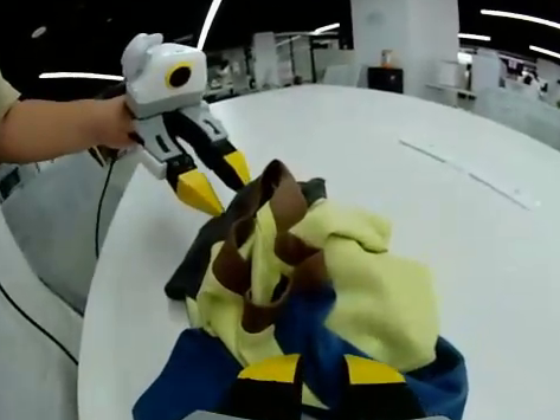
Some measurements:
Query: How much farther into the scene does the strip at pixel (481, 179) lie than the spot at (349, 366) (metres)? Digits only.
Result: 0.211
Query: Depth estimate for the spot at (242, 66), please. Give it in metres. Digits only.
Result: 5.006
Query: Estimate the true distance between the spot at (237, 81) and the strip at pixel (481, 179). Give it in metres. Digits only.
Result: 5.785
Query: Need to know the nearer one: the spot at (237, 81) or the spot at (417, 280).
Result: spot at (417, 280)
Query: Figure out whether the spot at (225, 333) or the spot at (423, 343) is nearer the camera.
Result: spot at (423, 343)
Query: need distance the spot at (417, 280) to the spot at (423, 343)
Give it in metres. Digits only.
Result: 0.039
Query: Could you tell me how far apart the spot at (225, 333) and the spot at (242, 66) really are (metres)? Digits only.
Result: 5.975
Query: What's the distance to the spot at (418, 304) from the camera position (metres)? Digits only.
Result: 0.120
